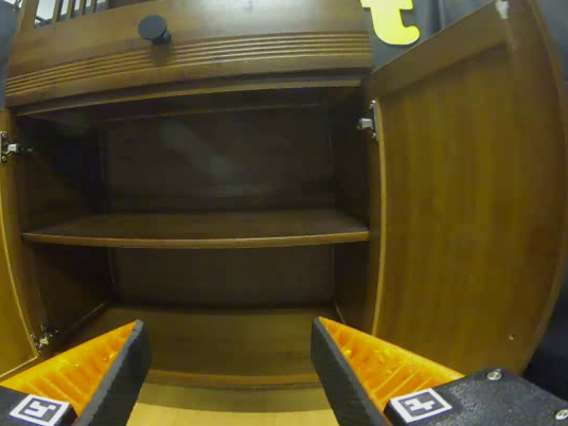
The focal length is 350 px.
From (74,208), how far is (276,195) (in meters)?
0.421

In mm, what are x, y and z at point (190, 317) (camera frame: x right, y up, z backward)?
(-205, -279, -731)

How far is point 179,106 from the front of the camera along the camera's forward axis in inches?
18.72

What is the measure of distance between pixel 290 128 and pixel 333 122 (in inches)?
4.10

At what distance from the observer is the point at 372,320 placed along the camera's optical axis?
1.466ft

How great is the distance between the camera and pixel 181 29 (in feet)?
1.192

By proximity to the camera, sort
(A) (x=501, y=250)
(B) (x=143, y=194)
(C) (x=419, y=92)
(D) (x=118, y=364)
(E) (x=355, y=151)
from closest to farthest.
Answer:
(D) (x=118, y=364)
(A) (x=501, y=250)
(C) (x=419, y=92)
(E) (x=355, y=151)
(B) (x=143, y=194)

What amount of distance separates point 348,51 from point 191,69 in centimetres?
20.2

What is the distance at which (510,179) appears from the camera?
0.193 metres

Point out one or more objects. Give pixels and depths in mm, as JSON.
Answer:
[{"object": "dark knob", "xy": [154, 29], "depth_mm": 330}]

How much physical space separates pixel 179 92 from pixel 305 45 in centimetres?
17.5

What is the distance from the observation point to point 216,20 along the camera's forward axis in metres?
0.366

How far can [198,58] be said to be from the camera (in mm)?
371

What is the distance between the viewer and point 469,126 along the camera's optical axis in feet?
0.748

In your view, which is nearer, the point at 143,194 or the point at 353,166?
the point at 353,166

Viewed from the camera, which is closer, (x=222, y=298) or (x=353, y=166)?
(x=353, y=166)

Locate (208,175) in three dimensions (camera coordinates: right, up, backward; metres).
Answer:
(-0.164, 0.092, -0.722)

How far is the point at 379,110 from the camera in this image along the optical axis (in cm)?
38.7
